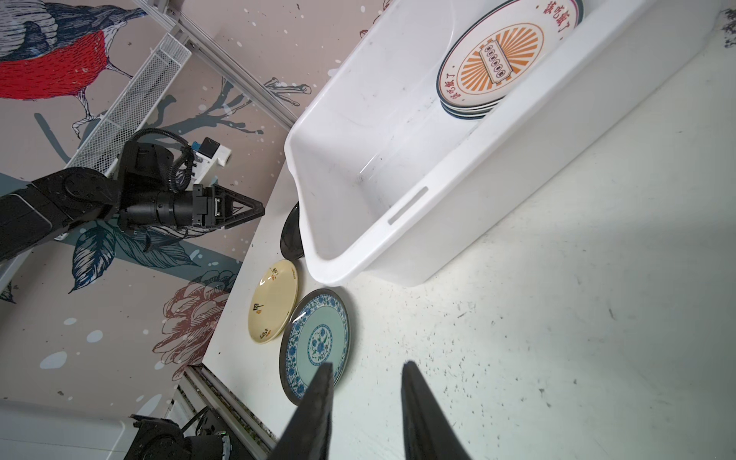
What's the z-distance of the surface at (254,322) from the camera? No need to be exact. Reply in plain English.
The range from the camera to the surface at (254,322) is 52 cm.

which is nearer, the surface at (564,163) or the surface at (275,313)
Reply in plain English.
Of the surface at (564,163) and the surface at (275,313), nearest the camera position is the surface at (564,163).

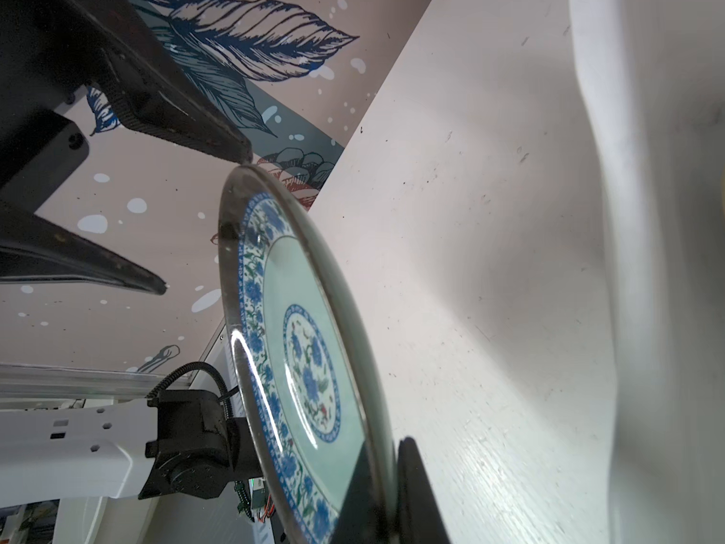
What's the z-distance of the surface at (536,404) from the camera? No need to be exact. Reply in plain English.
The range from the camera to the surface at (536,404) is 22 cm.

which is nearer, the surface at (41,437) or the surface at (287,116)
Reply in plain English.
Of the surface at (41,437) and the surface at (287,116), nearest the camera position is the surface at (41,437).

